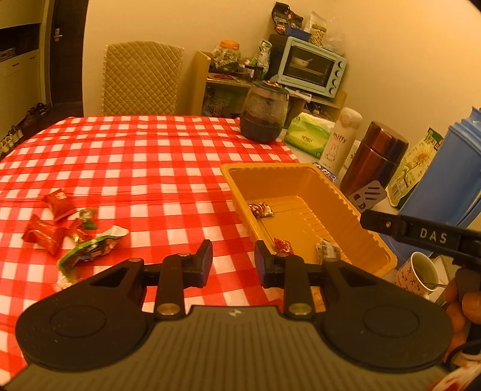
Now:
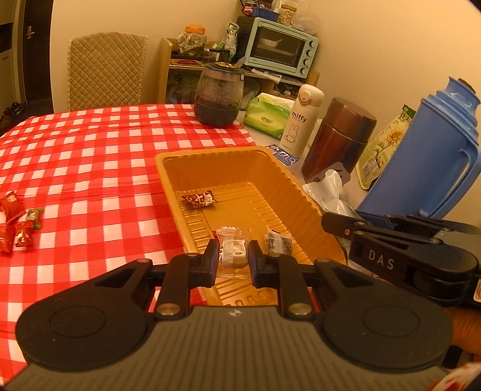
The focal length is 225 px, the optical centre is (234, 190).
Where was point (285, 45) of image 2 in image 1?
[315, 65]
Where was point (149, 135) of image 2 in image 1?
[200, 146]
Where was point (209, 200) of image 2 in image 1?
[268, 211]
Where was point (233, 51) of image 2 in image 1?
[266, 69]
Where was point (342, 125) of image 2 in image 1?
[379, 147]
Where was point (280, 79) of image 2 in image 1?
[310, 98]
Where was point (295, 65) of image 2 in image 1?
[324, 85]
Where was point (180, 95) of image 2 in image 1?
[213, 108]
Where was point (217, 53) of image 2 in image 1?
[252, 70]
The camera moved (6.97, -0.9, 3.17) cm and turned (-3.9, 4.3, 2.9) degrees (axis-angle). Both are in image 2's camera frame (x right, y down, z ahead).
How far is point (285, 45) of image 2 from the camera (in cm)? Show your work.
Match in image 1: (315, 65)
Lens distortion: too large to triangulate
Depth by eye ≈ 109.6 cm
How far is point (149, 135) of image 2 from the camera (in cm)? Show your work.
Match in image 1: (200, 146)
Lens distortion: too large to triangulate
Depth by eye ≈ 48.3 cm
